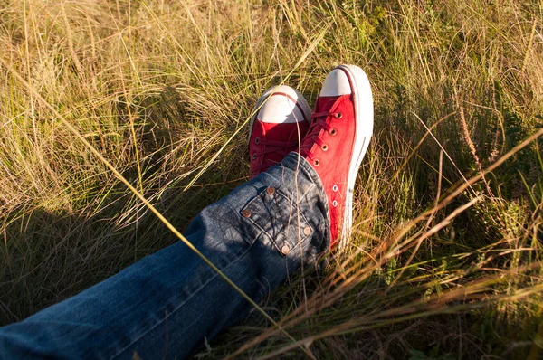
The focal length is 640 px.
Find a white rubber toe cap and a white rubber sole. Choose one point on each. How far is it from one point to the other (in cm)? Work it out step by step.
White rubber toe cap: at (283, 106), depth: about 98.9 cm
White rubber sole: at (359, 139), depth: about 93.2 cm
Offset in the image plane: about 12.3 cm
Depth offset = 98.9 - 93.2 = 5.7 cm
Distance = sqrt(offset in the image plane^2 + depth offset^2) = sqrt(12.3^2 + 5.7^2) = 13.6 cm
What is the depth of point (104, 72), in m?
1.073
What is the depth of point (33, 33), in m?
1.094
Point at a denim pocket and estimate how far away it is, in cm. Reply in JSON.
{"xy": [278, 219], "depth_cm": 80.6}
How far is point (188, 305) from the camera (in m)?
0.732
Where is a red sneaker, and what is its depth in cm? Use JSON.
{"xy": [340, 141], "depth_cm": 93.4}
